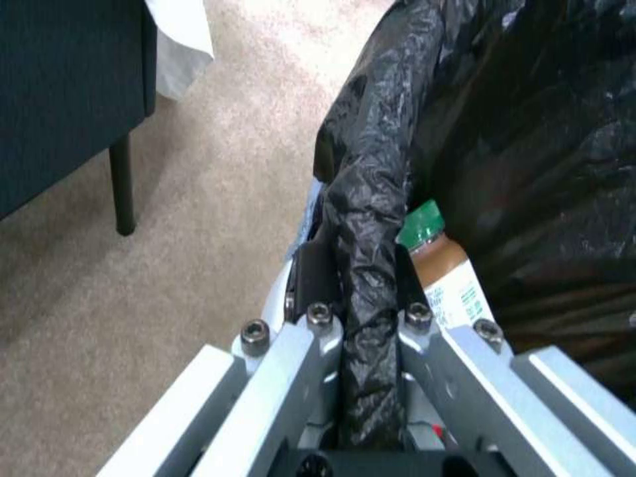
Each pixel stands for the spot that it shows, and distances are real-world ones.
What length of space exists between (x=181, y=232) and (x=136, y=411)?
8.48 inches

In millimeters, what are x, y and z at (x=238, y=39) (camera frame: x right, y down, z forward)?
(-195, -366, 804)

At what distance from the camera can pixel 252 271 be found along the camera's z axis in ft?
1.882

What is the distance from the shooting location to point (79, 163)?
33.3 cm

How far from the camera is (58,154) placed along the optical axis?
0.995 feet

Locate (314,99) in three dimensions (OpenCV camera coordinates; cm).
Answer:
(-0.6, -26.3, 83.5)

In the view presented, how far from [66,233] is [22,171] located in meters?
0.229

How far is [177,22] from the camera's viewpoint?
0.298 m

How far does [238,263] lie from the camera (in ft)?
1.862

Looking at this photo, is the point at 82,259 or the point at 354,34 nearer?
the point at 82,259

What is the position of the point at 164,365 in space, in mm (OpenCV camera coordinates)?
(-216, 138, 461)

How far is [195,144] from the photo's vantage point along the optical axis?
24.83 inches

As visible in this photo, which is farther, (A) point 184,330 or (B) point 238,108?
(B) point 238,108

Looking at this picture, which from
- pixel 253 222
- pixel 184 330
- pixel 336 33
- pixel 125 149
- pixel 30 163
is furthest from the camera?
pixel 336 33

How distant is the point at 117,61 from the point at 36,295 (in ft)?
0.964

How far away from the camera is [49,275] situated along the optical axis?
0.448 metres

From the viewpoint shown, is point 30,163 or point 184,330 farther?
point 184,330

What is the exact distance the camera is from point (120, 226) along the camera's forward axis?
0.495m

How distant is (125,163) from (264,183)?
0.280m

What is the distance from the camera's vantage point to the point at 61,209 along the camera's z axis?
0.487 metres

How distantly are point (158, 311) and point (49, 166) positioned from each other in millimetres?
227

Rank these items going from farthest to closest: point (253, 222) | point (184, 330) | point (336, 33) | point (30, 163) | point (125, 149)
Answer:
point (336, 33)
point (253, 222)
point (184, 330)
point (125, 149)
point (30, 163)

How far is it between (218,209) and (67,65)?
34.0 cm
